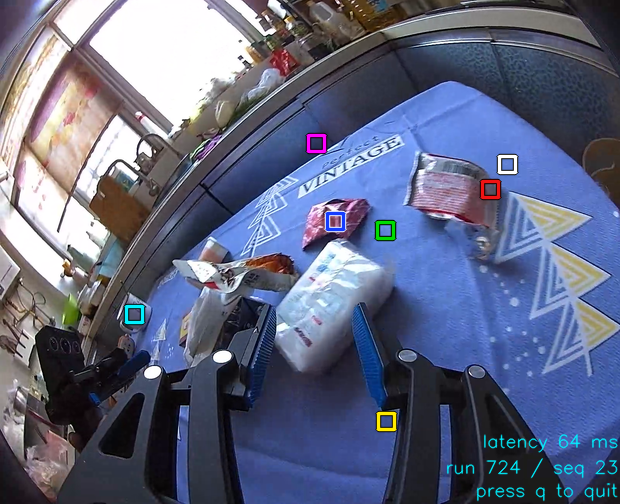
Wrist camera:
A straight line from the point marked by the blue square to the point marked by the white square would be 178 mm long.
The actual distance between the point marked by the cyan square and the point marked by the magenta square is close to 719 mm.
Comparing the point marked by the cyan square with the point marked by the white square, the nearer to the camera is the point marked by the white square.
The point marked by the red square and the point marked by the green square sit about 101 mm from each other.
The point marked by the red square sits 139 mm from the camera.
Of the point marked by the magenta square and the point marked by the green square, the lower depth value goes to the point marked by the green square.
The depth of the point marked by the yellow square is 121 mm.
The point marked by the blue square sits 229 mm from the camera.
